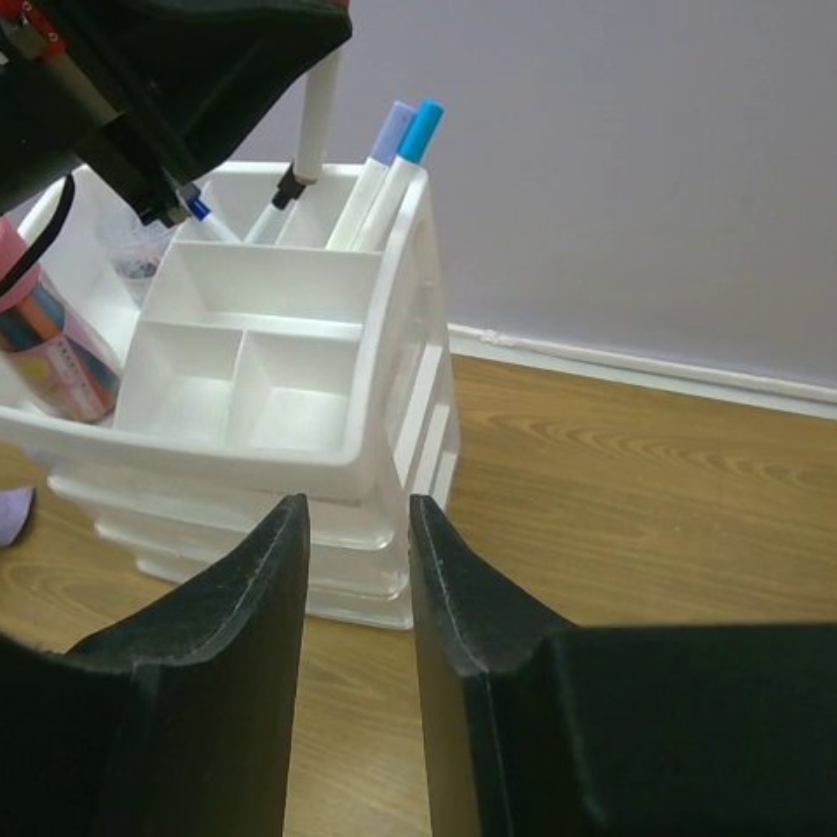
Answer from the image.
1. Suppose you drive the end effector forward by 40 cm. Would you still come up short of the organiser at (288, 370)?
no
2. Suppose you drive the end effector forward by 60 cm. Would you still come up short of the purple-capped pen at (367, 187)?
no
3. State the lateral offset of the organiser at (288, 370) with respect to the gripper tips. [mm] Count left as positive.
42
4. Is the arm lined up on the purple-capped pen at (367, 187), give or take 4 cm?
no
